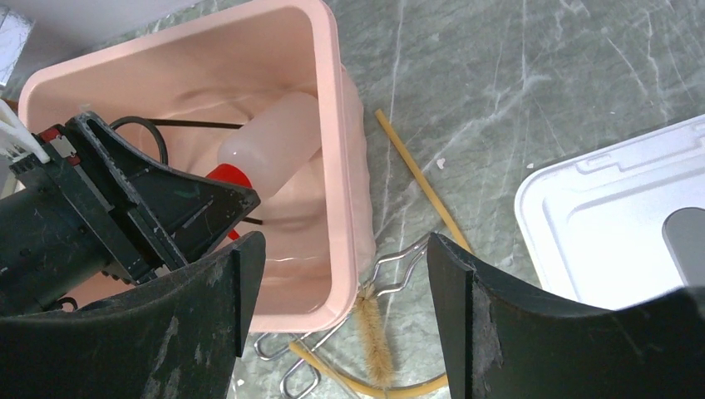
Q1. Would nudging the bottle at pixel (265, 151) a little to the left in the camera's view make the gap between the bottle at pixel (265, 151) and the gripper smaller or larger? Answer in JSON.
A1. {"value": "larger"}

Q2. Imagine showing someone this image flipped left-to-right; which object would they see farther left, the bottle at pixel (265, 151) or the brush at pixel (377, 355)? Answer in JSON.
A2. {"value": "the brush"}

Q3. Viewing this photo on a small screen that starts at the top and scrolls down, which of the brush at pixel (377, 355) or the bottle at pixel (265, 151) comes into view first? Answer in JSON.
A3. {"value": "the bottle"}

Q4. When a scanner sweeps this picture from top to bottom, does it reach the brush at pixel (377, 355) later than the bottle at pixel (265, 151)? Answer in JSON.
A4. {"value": "yes"}

